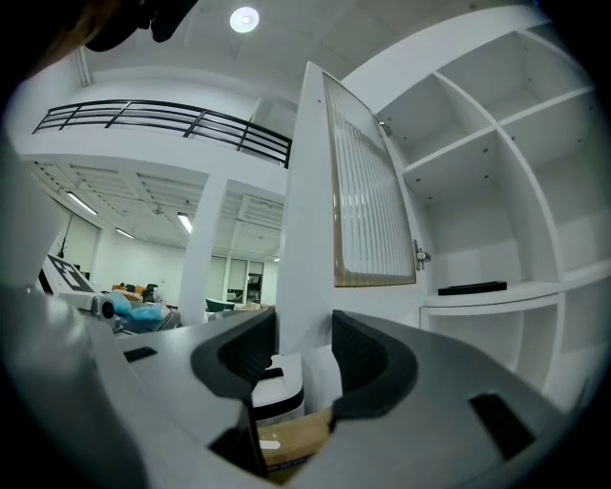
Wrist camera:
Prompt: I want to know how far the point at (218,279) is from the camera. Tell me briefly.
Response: 517 centimeters or so.

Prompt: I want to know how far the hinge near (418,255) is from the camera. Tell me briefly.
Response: 25 centimeters or so.

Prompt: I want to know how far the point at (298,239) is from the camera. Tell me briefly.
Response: 11 centimeters or so.

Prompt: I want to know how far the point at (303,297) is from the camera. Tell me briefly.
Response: 10 centimeters or so.

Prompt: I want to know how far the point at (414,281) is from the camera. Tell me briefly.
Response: 19 centimeters or so.

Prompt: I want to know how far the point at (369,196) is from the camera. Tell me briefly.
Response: 17 centimeters or so.

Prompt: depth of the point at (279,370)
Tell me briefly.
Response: Maybe 56 centimeters.

